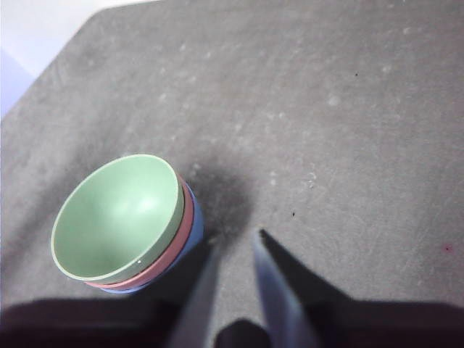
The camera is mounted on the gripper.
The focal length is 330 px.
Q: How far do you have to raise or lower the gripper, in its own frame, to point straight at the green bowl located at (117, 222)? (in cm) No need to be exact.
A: 14 centimeters down
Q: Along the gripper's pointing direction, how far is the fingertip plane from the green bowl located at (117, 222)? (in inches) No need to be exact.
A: around 10 inches
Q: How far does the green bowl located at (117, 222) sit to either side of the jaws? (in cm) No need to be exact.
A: 15 centimeters to the left
